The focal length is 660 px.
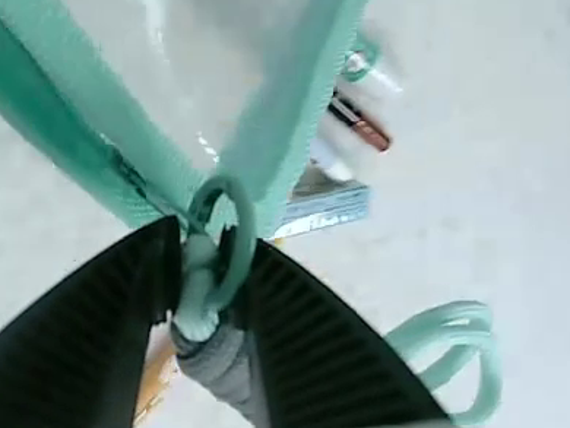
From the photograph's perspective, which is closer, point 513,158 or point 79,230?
point 79,230

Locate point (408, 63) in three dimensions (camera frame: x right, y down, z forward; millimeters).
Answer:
(57, -70, 309)

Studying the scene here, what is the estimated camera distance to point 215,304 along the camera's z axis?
128 mm

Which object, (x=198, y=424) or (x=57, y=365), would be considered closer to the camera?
(x=57, y=365)

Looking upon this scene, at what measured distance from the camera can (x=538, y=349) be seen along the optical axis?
15.39 inches

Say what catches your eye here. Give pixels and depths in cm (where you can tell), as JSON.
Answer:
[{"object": "brown-tipped pen", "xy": [355, 124]}, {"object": "white table", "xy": [538, 9], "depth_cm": 33.7}]

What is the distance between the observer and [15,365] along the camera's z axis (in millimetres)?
94

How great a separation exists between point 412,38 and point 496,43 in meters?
0.051

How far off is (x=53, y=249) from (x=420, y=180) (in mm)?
177

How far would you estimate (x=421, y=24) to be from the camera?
0.307m

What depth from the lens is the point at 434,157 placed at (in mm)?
329

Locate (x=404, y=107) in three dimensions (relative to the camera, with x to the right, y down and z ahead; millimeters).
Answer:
(56, -50, 312)

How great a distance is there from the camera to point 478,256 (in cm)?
35.6

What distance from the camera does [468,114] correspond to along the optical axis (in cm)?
33.2

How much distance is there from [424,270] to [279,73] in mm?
135

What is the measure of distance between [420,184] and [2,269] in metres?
0.195

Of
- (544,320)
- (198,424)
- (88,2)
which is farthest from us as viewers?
(544,320)

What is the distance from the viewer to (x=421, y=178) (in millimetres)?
328
